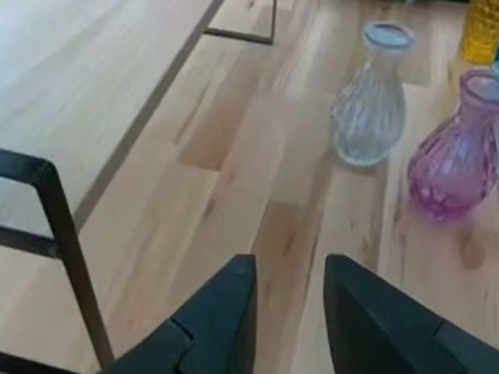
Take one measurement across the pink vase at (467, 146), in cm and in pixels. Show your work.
True size: about 4.8 cm
Edges: (437, 128), (497, 165)
Size in pixels = sqrt((497 - 437)^2 + (165 - 128)^2) = 70 px
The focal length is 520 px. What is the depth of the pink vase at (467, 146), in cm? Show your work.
Distance = focal length * true size / size in pixels = 520 * 4.8 / 70 = 35.7 cm
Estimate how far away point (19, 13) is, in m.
0.30
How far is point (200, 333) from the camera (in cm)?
6.9
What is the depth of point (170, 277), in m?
0.35
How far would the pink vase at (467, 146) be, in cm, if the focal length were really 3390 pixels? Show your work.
Distance = focal length * true size / size in pixels = 3390 * 4.8 / 70 = 232.5 cm
